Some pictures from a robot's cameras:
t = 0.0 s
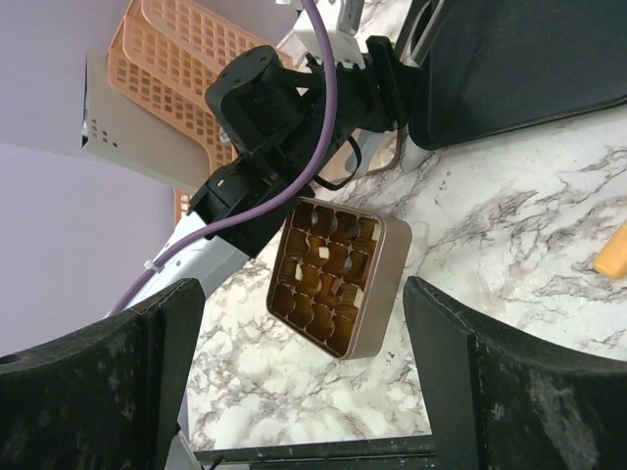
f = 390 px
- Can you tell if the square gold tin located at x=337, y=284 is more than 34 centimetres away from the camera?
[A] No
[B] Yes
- B
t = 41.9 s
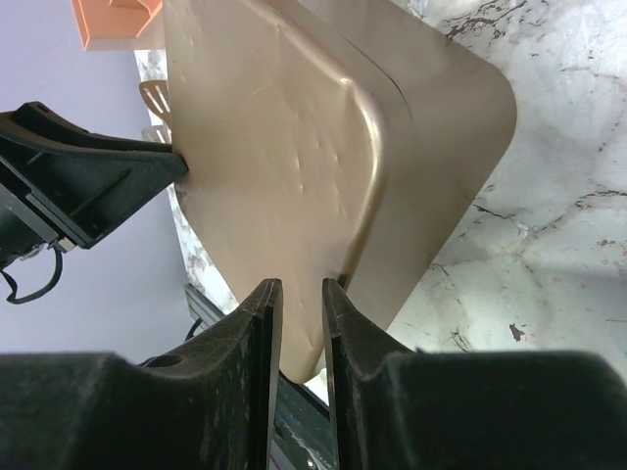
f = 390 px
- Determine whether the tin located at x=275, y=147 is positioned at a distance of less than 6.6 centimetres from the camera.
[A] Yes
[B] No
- B
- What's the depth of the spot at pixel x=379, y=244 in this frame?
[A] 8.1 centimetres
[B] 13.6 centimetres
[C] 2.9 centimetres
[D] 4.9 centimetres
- B
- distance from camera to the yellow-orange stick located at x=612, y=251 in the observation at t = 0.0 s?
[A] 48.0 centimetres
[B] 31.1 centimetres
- B
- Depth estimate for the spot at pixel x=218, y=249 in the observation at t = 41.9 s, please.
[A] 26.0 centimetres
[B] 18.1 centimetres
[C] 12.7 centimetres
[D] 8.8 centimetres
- A
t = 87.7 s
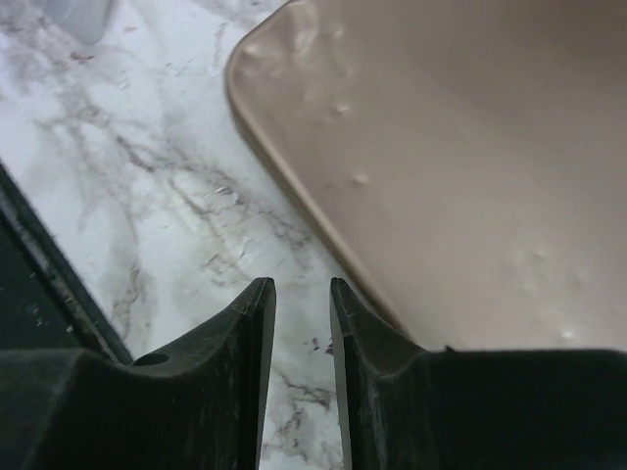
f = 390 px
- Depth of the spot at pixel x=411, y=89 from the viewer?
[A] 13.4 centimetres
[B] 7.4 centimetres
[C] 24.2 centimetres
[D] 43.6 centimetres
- A
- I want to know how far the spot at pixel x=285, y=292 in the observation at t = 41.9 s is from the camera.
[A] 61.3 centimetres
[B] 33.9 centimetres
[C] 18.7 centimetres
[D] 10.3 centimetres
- C
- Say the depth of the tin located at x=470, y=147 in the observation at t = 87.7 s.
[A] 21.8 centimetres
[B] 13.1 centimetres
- B
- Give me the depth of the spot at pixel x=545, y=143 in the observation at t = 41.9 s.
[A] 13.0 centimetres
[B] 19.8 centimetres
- A
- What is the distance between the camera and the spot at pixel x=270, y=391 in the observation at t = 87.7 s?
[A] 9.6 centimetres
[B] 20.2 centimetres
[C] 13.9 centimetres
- B
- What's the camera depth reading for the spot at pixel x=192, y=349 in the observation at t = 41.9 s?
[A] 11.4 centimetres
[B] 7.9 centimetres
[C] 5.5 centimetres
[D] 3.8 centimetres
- B
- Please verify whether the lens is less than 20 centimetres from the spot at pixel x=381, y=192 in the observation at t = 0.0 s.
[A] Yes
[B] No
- B
